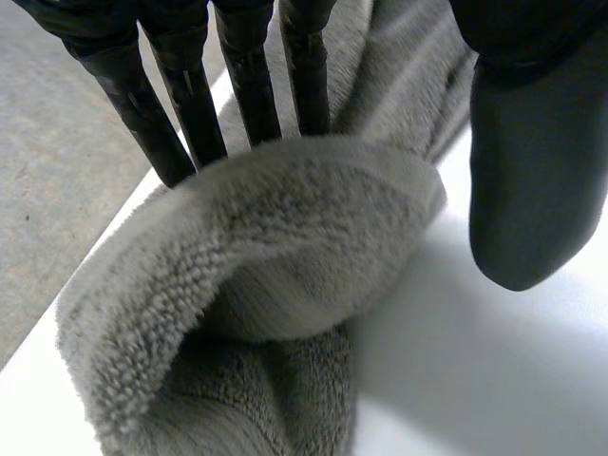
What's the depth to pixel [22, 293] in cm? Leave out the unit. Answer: 57.1
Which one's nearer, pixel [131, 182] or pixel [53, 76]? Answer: pixel [53, 76]
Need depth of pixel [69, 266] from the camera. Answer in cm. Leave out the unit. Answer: 60.5
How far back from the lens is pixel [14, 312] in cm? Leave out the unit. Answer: 56.8
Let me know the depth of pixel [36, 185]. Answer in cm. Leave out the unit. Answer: 56.3
